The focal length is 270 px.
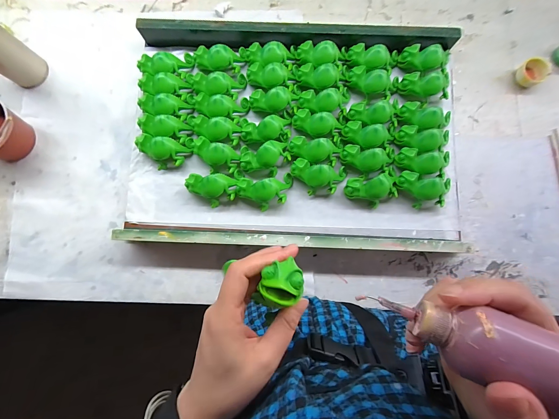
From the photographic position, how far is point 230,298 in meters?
0.193

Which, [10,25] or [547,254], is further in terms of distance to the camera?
[10,25]

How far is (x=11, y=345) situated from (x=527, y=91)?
215.9 cm

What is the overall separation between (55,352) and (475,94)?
6.310ft

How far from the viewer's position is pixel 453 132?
499 millimetres

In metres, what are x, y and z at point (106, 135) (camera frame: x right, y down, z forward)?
(-0.331, -0.141, 0.510)

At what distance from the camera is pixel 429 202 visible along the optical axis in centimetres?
46.2

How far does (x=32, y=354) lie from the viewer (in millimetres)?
1307

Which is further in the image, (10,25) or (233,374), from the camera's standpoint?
(10,25)

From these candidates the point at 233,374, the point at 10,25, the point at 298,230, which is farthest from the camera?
the point at 10,25

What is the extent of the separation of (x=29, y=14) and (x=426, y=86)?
0.793m

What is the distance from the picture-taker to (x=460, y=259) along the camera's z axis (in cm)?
48.0

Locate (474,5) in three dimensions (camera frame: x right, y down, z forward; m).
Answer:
(0.391, -0.411, 0.535)

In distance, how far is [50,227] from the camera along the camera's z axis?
484 mm

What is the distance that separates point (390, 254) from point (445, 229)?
0.107 m

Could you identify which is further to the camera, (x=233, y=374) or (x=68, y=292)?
(x=68, y=292)

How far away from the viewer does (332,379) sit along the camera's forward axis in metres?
0.247

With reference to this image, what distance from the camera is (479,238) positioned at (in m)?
0.482

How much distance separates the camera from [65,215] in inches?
19.25

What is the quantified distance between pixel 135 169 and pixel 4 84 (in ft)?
1.065

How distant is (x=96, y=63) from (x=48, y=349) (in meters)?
1.486

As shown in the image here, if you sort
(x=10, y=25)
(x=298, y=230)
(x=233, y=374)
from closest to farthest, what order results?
1. (x=233, y=374)
2. (x=298, y=230)
3. (x=10, y=25)

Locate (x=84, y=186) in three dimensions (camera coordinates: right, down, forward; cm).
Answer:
(-36.4, -4.2, 49.9)
